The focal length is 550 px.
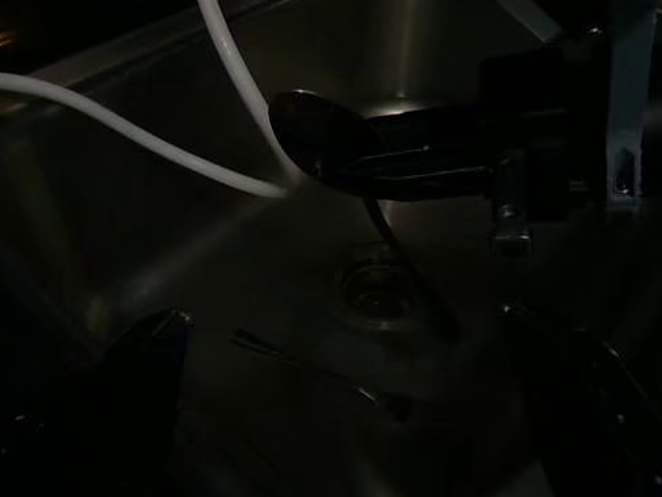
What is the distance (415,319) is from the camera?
480 mm

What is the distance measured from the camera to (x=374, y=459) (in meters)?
0.392

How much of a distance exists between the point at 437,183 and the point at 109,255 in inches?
11.99

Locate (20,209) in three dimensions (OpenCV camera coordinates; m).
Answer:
(-0.205, -0.026, 0.347)

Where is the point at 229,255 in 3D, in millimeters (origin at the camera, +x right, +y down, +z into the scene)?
(-92, 6, 491)

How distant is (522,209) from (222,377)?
306 mm

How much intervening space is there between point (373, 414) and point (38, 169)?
296mm

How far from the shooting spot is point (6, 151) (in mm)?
334

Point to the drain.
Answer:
[377,286]

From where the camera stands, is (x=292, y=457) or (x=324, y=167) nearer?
(x=324, y=167)

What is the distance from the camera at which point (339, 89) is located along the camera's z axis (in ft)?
1.810

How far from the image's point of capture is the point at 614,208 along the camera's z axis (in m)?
0.175

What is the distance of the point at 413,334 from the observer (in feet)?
1.539

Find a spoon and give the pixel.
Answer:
[337, 152]

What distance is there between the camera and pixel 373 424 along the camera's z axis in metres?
0.411

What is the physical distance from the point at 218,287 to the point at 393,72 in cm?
29.5

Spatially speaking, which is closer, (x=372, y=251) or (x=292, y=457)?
(x=292, y=457)

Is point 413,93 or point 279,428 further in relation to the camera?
point 413,93

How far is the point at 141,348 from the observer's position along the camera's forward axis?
0.305ft
